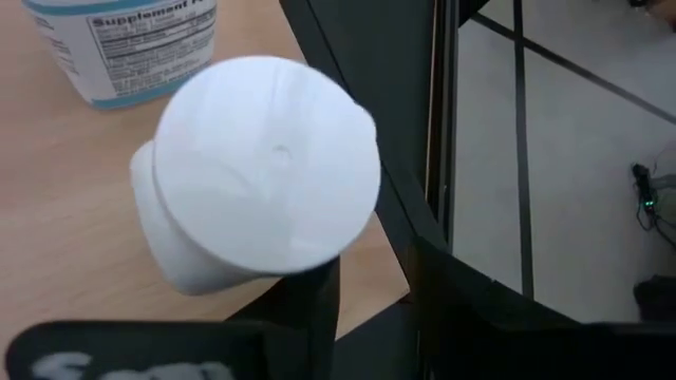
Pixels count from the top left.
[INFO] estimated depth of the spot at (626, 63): 2.2 m
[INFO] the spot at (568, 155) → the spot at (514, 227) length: 0.6 m
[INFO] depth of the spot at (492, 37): 1.8 m
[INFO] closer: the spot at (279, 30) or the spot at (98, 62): the spot at (98, 62)
